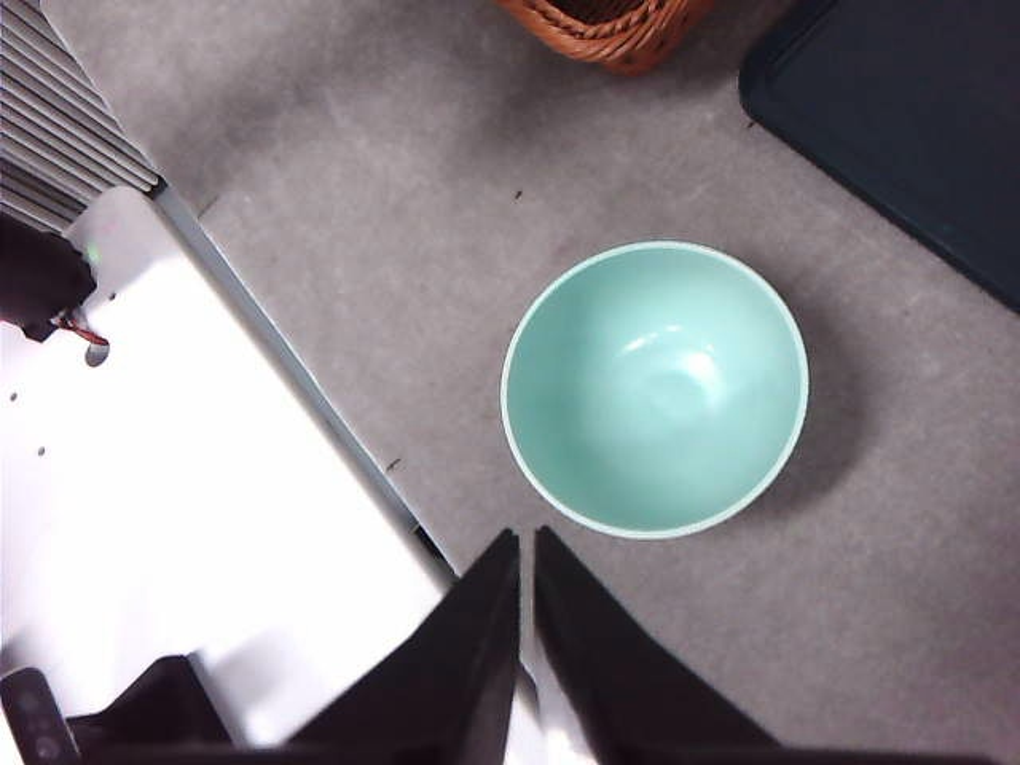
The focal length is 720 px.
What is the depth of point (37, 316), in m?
0.456
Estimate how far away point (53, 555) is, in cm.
42.2
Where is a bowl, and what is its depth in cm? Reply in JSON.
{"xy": [654, 388], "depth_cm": 32.7}
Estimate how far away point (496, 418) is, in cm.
35.9
